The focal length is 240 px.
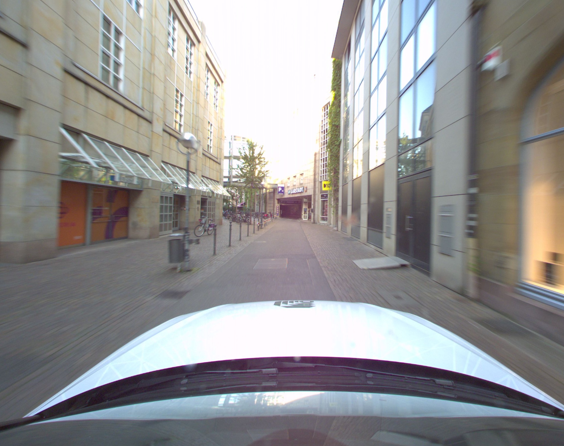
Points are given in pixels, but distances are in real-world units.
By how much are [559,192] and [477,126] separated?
1629mm

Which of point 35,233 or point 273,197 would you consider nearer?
point 35,233

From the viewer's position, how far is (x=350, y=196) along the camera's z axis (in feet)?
43.8

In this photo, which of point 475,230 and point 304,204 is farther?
point 304,204

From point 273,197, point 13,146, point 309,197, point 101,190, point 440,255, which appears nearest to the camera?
point 440,255

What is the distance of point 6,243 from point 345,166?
16.5 m

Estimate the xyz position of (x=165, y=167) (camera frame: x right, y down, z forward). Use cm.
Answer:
(-588, -276, 1240)

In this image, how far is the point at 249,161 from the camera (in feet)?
78.9

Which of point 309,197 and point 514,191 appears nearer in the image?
point 514,191

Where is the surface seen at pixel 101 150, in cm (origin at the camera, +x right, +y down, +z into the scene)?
(-634, -254, 871)

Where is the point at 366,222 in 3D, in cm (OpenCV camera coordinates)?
(359, -2, 1030)

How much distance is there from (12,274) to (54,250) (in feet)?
5.47

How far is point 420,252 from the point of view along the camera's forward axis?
586cm

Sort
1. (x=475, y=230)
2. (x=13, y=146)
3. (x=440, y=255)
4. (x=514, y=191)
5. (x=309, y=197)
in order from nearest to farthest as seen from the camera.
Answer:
1. (x=514, y=191)
2. (x=475, y=230)
3. (x=440, y=255)
4. (x=13, y=146)
5. (x=309, y=197)

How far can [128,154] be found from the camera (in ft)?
32.5

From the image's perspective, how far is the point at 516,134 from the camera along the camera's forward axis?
343 cm

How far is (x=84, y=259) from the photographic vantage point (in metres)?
7.33

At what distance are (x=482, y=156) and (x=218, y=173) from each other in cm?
1995

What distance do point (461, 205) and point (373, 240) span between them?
522 centimetres

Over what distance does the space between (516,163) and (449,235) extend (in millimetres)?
1586

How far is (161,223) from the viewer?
1345 cm

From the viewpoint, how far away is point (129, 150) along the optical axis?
33.7 feet

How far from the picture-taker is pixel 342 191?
53.0ft
